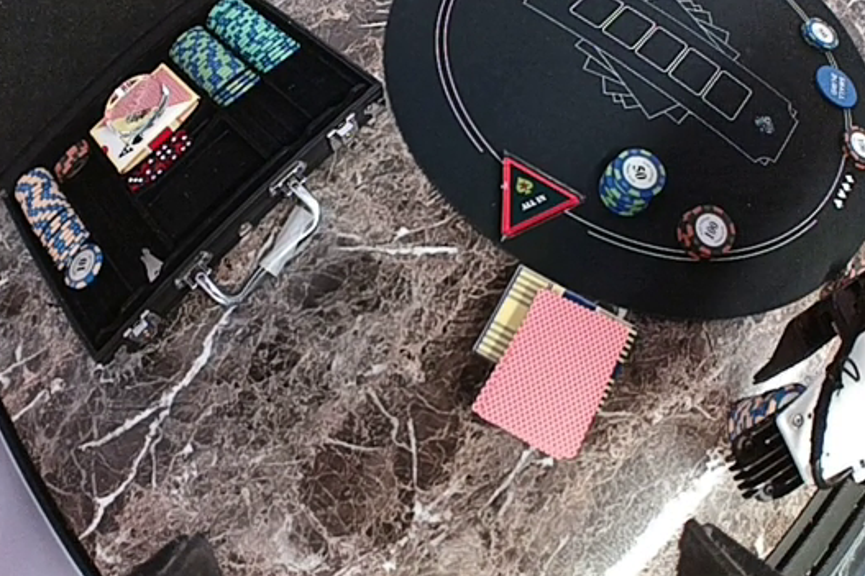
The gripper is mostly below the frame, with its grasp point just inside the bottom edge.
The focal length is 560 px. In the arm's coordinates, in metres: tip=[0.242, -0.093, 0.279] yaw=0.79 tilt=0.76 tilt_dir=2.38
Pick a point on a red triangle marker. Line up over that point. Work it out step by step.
Red triangle marker: pixel (534, 199)
Where the gripper would land: (455, 493)
Error right in the picture ≈ 0.062 m
Error up in the picture ≈ 0.201 m
Picture right, in the arm's axes = (cos(yaw), sin(yaw)) = (cos(0.79), sin(0.79)) = (0.704, 0.710)
Picture up, in the arm's axes = (-sin(yaw), cos(yaw)) = (-0.710, 0.704)
Move = error right × picture right + error up × picture up = 0.062 × (0.704, 0.710) + 0.201 × (-0.710, 0.704) = (-0.099, 0.186) m
Goal = tip + move = (0.242, -0.093) + (-0.099, 0.186) = (0.143, 0.093) m
Length of the move = √((-0.099)² + 0.186²) = 0.211 m
Lined up before the move (within 0.02 m)? 0.211 ≥ 0.02, so no
